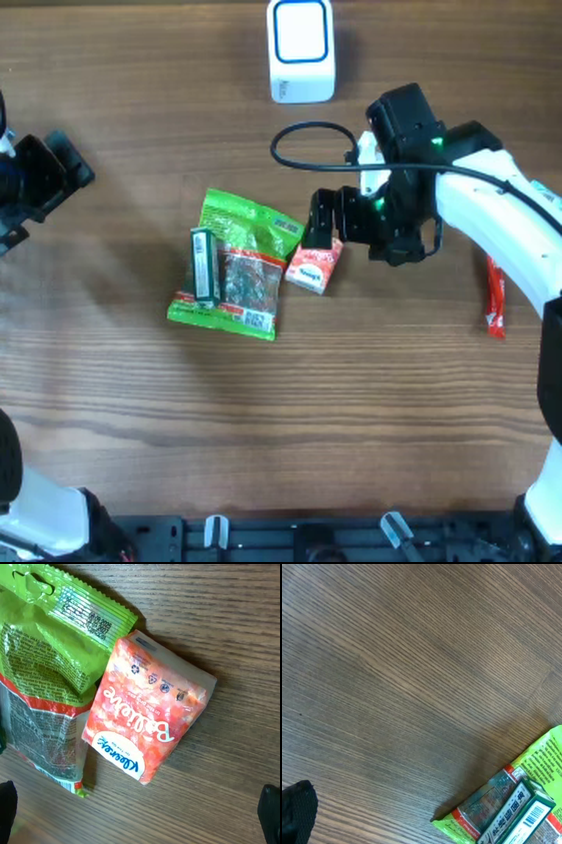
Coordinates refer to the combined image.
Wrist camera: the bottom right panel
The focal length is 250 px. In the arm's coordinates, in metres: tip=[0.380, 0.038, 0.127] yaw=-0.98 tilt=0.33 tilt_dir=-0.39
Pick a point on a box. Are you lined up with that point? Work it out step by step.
Box: at (520, 809)
Spot straight below the gripper: (398, 700)
Offset right in the image ≈ 0.104 m
Offset up in the image ≈ -0.100 m
Image right, in the arm's axes = (cos(yaw), sin(yaw)) = (cos(-0.98), sin(-0.98)) = (0.557, -0.830)
Image up, in the arm's axes = (-sin(yaw), cos(yaw)) = (0.830, 0.557)
Move = offset right × image right + offset up × image up = 0.104 × (0.557, -0.830) + (-0.100) × (0.830, 0.557) = (-0.025, -0.142) m
Goal = tip + move = (0.380, 0.038) + (-0.025, -0.142) = (0.355, -0.104) m
Length of the move = √((-0.025)² + (-0.142)²) = 0.144 m
Lined up (within 0.02 m)? 0.144 ≥ 0.02, so no
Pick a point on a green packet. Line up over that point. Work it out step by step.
Green packet: at (555, 757)
Spot straight below the gripper: (398, 700)
Offset right in the image ≈ 0.161 m
Offset up in the image ≈ -0.068 m
Image right, in the arm's axes = (cos(yaw), sin(yaw)) = (cos(-0.98), sin(-0.98)) = (0.557, -0.830)
Image up, in the arm's axes = (-sin(yaw), cos(yaw)) = (0.830, 0.557)
Move = offset right × image right + offset up × image up = 0.161 × (0.557, -0.830) + (-0.068) × (0.830, 0.557) = (0.033, -0.172) m
Goal = tip + move = (0.380, 0.038) + (0.033, -0.172) = (0.413, -0.134) m
Length of the move = √(0.033² + (-0.172)²) = 0.175 m
Already lined up (within 0.02 m)? 0.175 ≥ 0.02, so no
